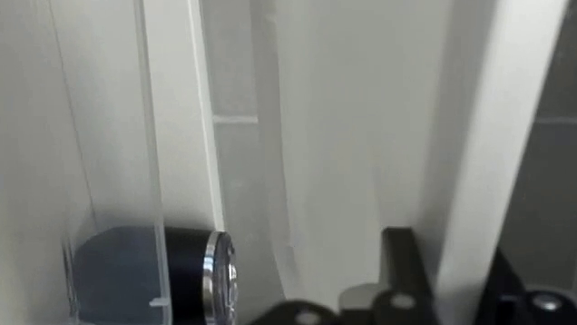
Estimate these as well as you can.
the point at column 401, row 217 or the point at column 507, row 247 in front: the point at column 401, row 217
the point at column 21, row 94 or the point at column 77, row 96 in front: the point at column 21, row 94
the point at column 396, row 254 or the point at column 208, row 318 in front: the point at column 396, row 254
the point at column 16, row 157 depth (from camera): 41.6 cm
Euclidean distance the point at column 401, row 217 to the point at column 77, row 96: 37.9 cm
